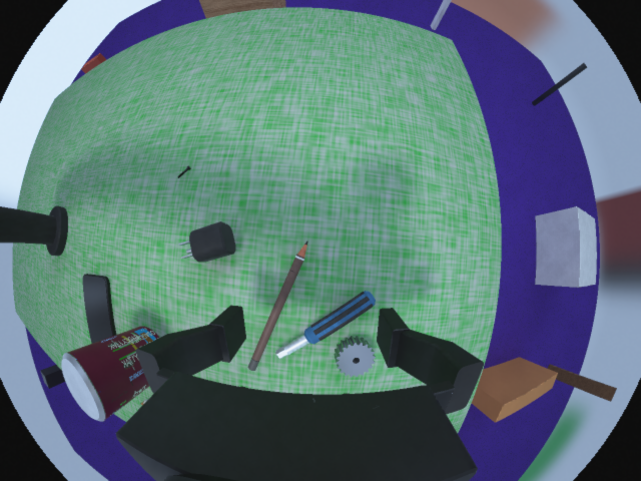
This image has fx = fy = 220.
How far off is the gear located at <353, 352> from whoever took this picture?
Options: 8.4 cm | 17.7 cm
17.7 cm
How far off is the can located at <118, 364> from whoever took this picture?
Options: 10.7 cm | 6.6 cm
10.7 cm
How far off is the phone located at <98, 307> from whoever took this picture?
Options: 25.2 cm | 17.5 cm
17.5 cm
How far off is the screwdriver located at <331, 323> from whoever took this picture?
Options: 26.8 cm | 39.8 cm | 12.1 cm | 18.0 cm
18.0 cm
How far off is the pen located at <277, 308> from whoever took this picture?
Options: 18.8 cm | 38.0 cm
18.8 cm
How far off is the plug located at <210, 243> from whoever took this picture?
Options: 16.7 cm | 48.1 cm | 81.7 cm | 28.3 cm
16.7 cm
